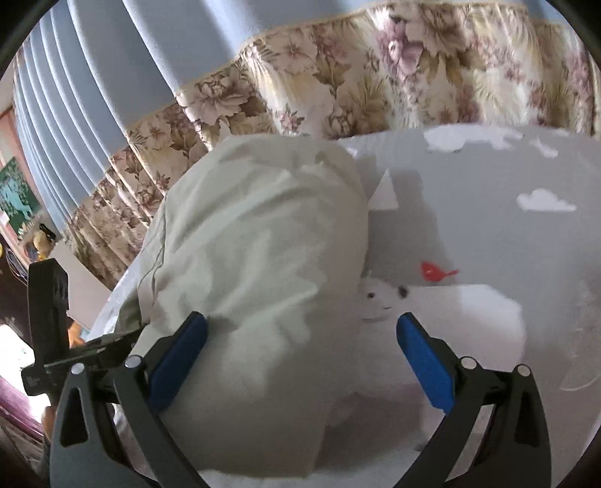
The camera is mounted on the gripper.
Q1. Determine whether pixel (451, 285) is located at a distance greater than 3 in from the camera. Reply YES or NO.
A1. YES

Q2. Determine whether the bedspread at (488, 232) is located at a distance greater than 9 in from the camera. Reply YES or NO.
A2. NO

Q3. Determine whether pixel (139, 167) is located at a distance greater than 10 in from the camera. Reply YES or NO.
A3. YES

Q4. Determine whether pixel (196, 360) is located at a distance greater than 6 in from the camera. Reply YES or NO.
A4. NO

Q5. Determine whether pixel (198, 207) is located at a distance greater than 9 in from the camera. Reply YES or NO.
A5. NO

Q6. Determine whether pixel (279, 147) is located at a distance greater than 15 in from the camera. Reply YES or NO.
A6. NO

